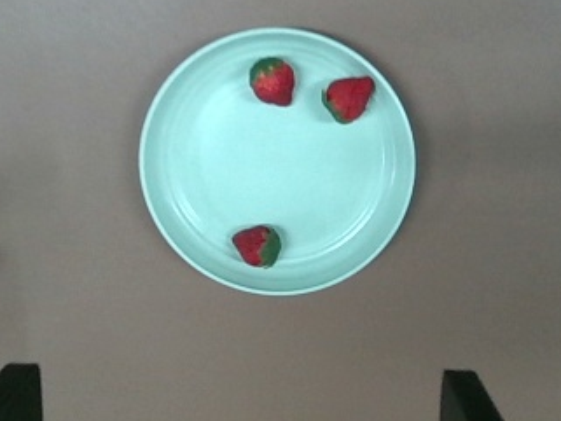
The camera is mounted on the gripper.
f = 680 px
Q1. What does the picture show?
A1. Three strawberries sit on a pale mint-green plate on a plain brownish-grey surface, with dark gripper tips at the bottom corners.

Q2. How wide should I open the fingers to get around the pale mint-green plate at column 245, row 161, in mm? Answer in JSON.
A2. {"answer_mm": 201}

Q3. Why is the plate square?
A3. The plate is actually round, not square.

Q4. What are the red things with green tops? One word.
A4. Strawberries

